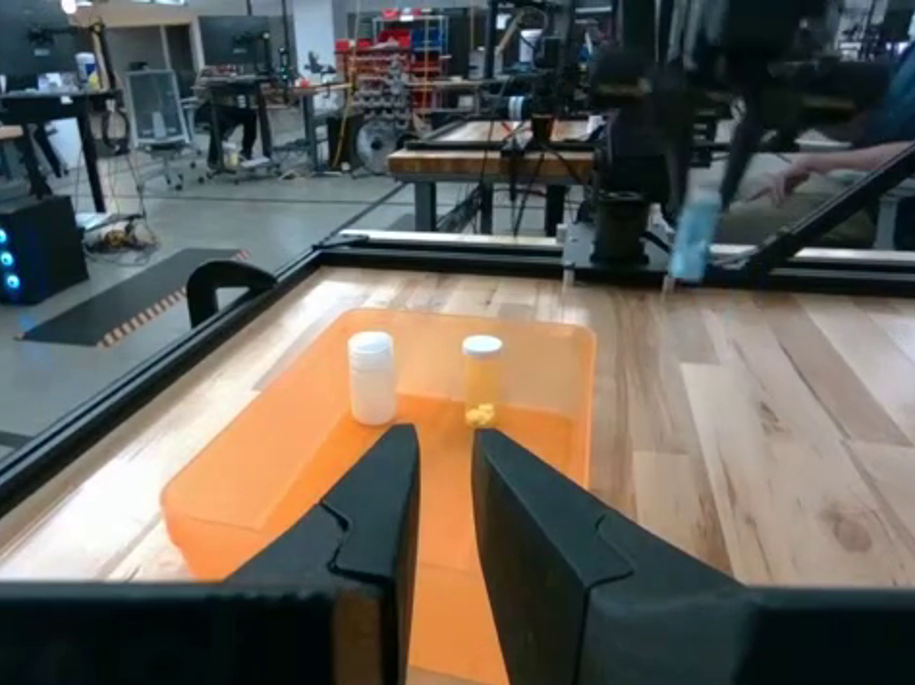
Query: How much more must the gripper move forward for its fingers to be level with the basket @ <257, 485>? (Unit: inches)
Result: 8.8 in
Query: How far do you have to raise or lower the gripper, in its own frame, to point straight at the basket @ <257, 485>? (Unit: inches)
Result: 5.7 in down
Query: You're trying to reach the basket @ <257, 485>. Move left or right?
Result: left
